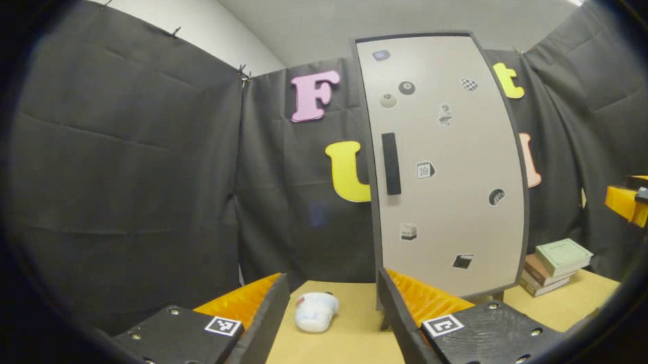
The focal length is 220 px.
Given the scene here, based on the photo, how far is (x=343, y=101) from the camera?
114.3cm

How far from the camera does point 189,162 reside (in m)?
0.93

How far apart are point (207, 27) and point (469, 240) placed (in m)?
2.44

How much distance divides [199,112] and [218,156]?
0.30 m

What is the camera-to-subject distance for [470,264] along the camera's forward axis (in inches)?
14.93

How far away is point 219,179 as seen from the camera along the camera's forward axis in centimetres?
110.2

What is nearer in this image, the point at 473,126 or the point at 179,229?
the point at 473,126

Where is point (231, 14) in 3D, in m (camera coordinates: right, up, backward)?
(-1.099, 2.111, -1.614)

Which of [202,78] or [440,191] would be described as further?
[202,78]

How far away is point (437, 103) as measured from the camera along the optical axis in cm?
44.0

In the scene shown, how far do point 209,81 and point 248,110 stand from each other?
34.4 centimetres

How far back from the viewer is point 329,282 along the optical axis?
3.347ft

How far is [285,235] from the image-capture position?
1116mm

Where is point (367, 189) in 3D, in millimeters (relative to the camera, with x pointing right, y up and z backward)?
(203, -42, -1008)

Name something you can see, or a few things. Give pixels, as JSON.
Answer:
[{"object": "worktop", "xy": [342, 345]}]

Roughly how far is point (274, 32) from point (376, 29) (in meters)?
1.30

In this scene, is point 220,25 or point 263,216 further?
point 220,25

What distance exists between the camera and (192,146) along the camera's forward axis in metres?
0.96
